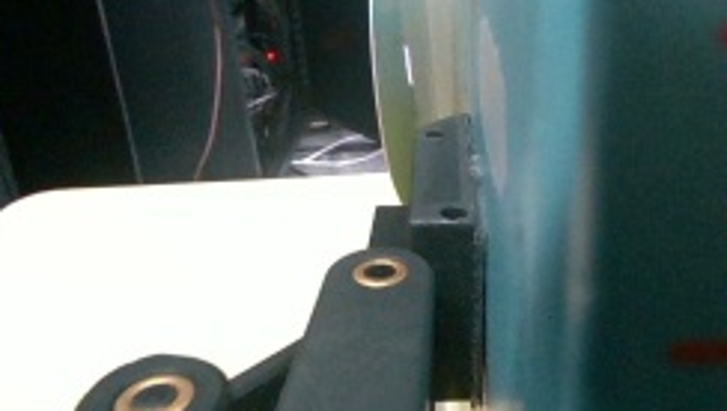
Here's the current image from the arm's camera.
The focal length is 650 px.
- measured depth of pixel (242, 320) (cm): 31.5
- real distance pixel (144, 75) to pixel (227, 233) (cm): 111.5
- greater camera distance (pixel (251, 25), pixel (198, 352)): pixel (251, 25)
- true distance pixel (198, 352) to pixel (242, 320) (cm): 2.6
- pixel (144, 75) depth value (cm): 140.1
